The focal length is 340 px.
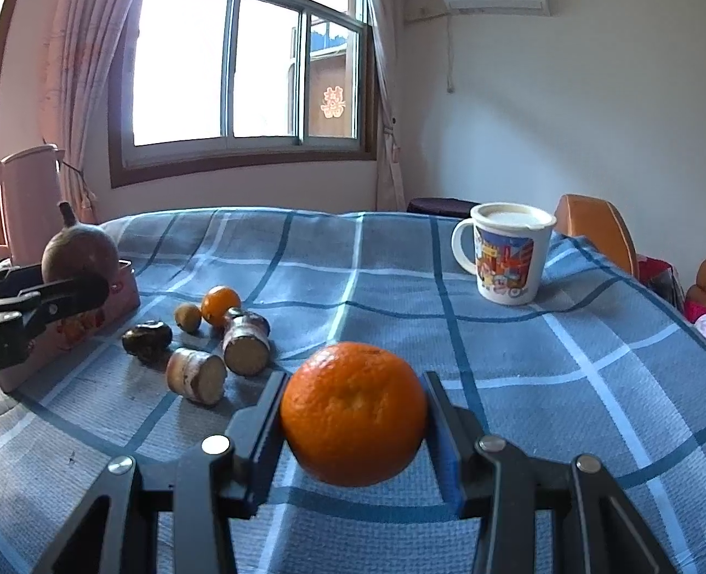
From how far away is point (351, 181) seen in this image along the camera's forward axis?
2.264m

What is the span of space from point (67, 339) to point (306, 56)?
202.3 centimetres

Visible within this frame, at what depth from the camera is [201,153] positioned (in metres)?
1.361

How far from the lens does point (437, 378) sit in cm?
10.5

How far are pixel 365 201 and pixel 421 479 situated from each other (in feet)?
7.942

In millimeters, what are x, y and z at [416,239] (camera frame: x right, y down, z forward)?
(85, -64, 442)

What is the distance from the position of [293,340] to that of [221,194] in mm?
1413

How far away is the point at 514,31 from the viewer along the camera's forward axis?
5.587ft

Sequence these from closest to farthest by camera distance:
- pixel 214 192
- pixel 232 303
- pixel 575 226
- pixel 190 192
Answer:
pixel 232 303 < pixel 575 226 < pixel 190 192 < pixel 214 192

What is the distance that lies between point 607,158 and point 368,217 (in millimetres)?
2242

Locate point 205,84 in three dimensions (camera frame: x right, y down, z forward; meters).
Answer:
(-0.713, -0.993, 1.303)

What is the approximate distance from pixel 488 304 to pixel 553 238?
0.181m

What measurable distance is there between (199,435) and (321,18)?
2.376m

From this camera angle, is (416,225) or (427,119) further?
(427,119)

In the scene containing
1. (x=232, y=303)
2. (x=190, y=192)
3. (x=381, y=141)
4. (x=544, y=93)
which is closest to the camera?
(x=232, y=303)

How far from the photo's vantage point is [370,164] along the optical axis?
7.798 ft

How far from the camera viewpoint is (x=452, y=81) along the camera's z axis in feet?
7.062

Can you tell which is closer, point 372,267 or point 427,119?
point 372,267

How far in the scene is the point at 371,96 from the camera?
2214mm

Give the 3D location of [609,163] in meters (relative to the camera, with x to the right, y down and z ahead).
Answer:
(1.752, -0.854, 1.678)

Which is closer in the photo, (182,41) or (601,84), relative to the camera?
(182,41)

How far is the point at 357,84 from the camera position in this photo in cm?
213.3

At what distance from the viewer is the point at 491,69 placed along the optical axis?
194.3 cm
